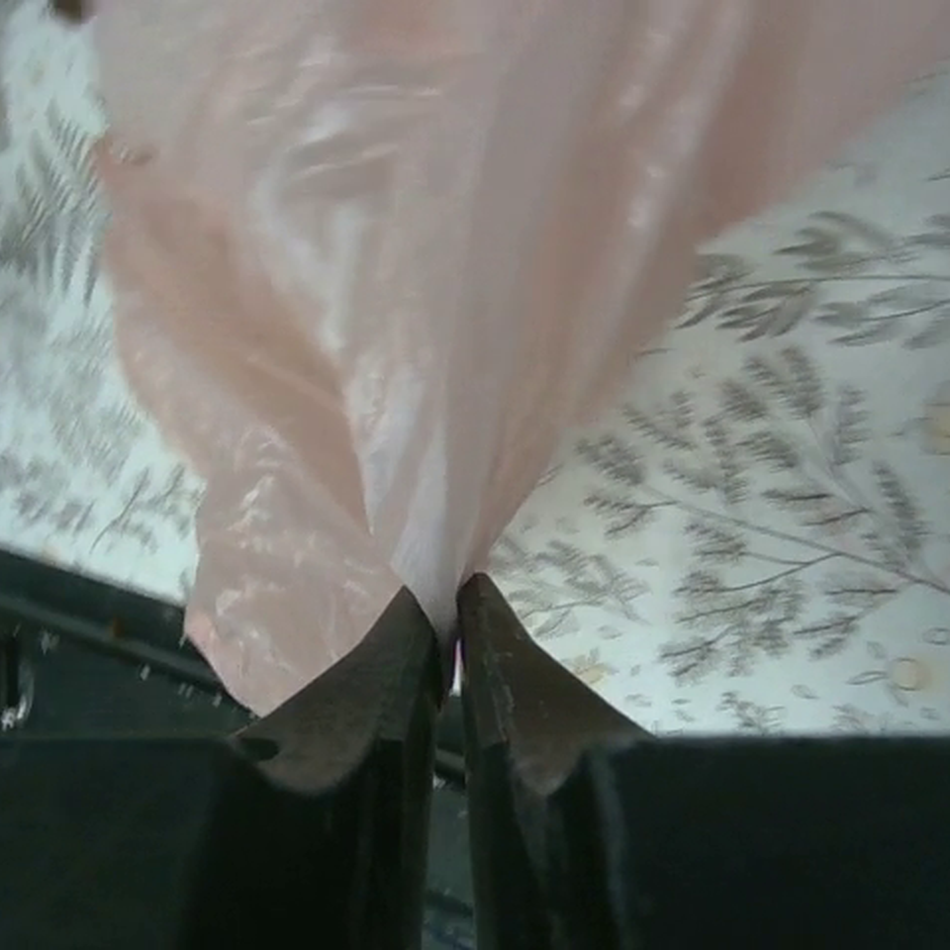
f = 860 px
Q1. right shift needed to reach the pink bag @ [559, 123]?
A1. Yes.

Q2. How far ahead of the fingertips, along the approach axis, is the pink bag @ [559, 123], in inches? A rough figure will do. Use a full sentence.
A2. Depth-wise, along the approach, the pink bag @ [559, 123] lies in front of the fingers by 6 inches.

